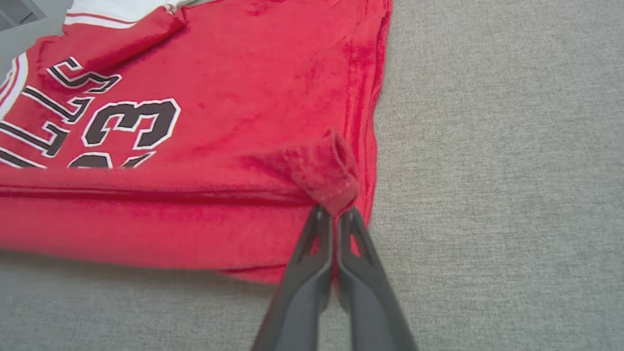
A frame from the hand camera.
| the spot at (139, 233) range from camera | 6 inches |
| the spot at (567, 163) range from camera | 7 inches |
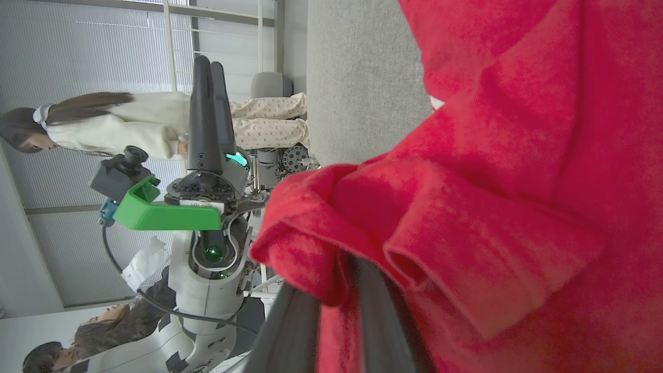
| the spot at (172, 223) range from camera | 8 inches |
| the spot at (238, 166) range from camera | 10 inches |
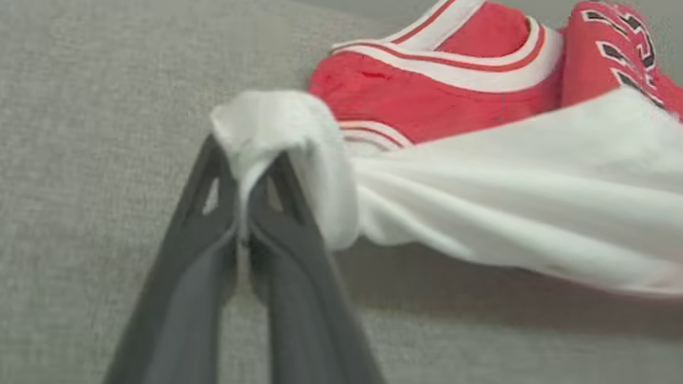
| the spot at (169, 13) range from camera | 8 inches |
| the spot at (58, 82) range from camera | 6 inches |
